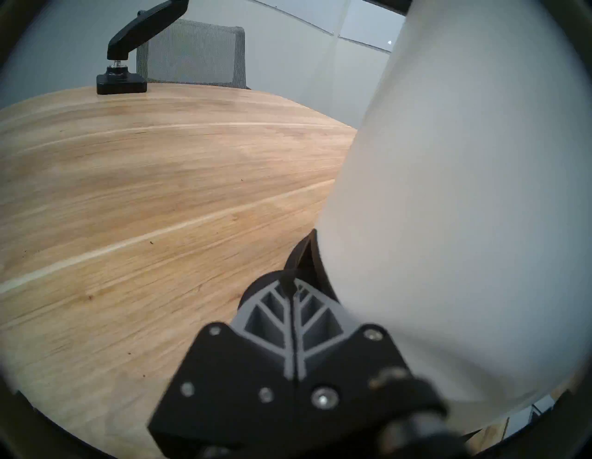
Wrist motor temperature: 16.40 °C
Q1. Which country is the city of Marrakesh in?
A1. Marrakesh is in Morocco.

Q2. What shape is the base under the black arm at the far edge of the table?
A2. It is a flat, boxy block.

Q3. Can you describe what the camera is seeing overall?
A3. The view looks across a light wooden surface with visible grain, with a black and grey gripper at the bottom. A large, smooth white object fills much of the right side. In the background there are a black arm on a square base, a grey mesh chair back and pale walls.

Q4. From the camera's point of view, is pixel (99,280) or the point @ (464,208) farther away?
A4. pixel (99,280)

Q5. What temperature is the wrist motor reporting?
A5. The wrist motor is reporting 16.40 °C.

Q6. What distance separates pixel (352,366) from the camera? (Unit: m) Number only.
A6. 0.058

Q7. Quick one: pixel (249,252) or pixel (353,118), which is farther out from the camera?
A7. pixel (353,118)

